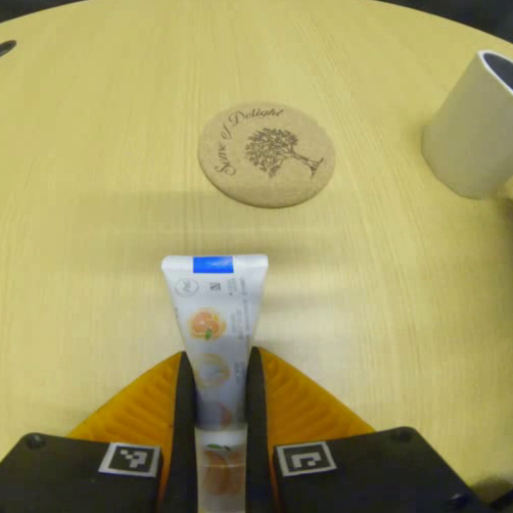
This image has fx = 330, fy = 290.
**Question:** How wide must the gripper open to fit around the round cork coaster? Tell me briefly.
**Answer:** Looks like 0.100 m.

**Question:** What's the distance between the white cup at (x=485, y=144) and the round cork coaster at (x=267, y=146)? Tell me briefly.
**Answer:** approx 0.162 m

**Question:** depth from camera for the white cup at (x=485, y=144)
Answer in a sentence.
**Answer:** Its depth is about 0.162 m.

